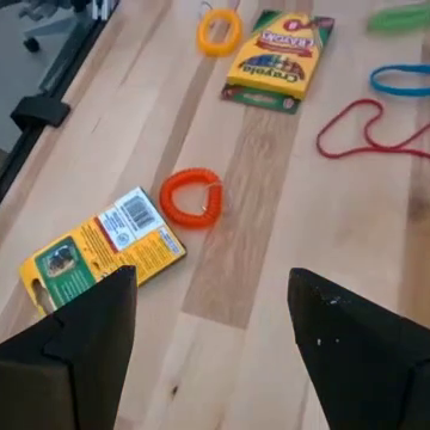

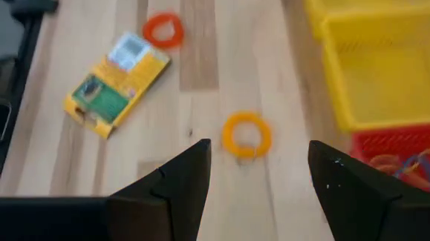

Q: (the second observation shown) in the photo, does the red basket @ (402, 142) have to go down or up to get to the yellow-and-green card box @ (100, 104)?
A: up
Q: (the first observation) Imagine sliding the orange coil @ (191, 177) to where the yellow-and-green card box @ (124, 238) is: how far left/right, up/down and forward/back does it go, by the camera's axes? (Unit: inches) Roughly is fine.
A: left: 2 inches, down: 2 inches and back: 1 inch
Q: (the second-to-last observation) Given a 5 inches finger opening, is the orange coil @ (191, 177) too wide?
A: no
